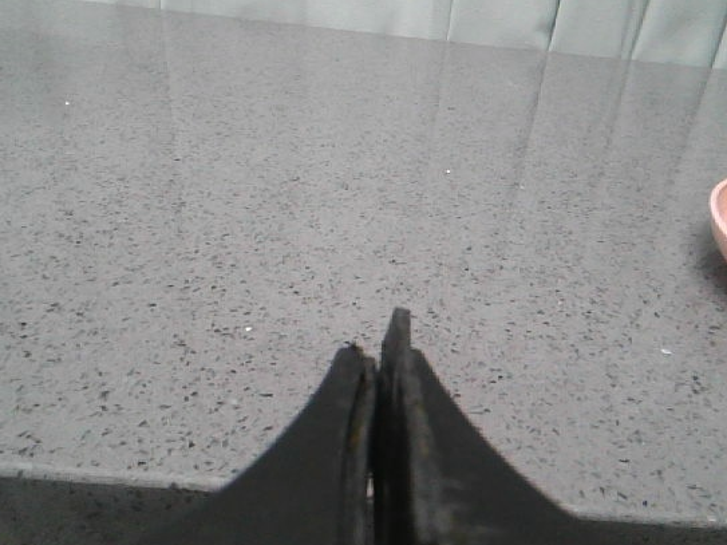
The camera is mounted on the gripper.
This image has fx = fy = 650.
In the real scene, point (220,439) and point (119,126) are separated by 27.9 cm, point to point.
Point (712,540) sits 18.6 cm from the camera.
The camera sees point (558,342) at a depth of 25.3 cm.
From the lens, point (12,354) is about 22.4 cm away.
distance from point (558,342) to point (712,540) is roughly 8.6 cm
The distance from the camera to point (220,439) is 19.8 cm.
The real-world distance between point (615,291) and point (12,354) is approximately 23.8 cm.
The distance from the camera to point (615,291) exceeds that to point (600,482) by 9.5 cm.
